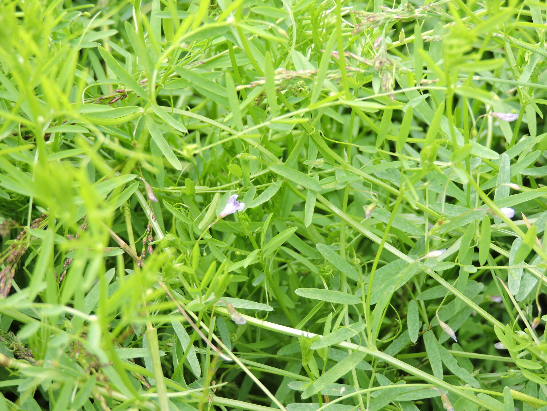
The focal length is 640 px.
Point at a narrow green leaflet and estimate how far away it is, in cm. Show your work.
Location: (333, 373)
Endpoints: (302, 397), (363, 352)
Apparent span = sqrt((363 - 302)**2 + (397 - 352)**2) = 76 px
True span ~ 1.9 cm
Distance from the camera = focal length * true span / apparent span = 640 * 1.9 / 76 = 16.0 cm
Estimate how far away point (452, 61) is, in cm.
13.2
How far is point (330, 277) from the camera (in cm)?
18.5
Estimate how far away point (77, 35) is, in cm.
18.9
